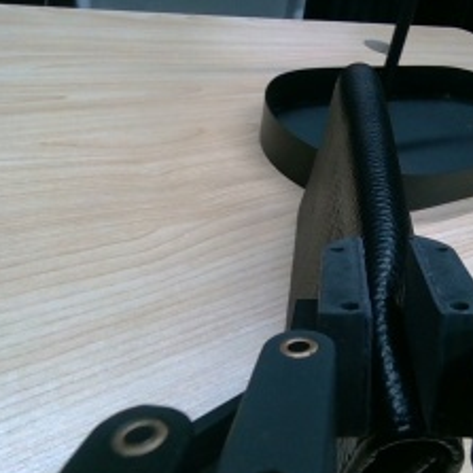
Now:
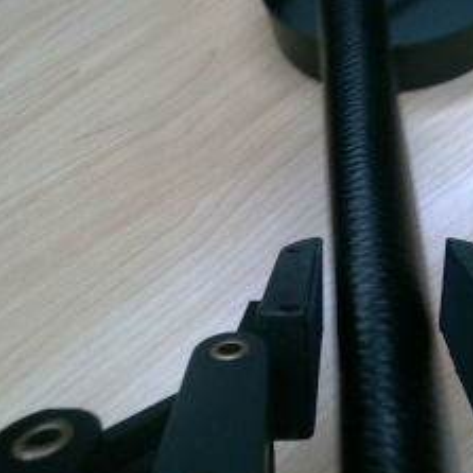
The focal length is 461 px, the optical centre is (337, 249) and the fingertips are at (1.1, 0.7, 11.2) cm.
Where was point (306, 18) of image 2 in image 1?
[300, 130]
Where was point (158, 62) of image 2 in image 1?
[148, 119]
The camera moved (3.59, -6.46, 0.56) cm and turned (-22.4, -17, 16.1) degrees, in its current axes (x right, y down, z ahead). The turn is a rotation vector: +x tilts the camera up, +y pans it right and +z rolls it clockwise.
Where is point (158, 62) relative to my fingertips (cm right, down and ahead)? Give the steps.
Match in image 1: (148, 119)
Lens distortion: small
Without the rotation = (148, 119) rotated by (22.4, 17, -16.1) degrees = (218, -37)
Shift in y = -37 - 62 = -99 px
Pixels from centre = -37 - 249 = -286 px
Depth = (focal length * move down - pixels from centre * move ahead) / shift = (461 * (-6.46) - (-286) * 0.56) / (-99) = (-2978.06 - (-160.16)) / (-99) = -2817.9 / (-99) = 28.5 cm
Right of the camera ≈ -11.2 cm
Down from the camera ≈ -11.7 cm
From the fingertips = (right, down, depth) - fingertips = (-11.2, -11.7, 28.5) - (1.1, 0.7, 11.2) = (-12.3, -12.4, 17.3) cm
Between the fingers? no
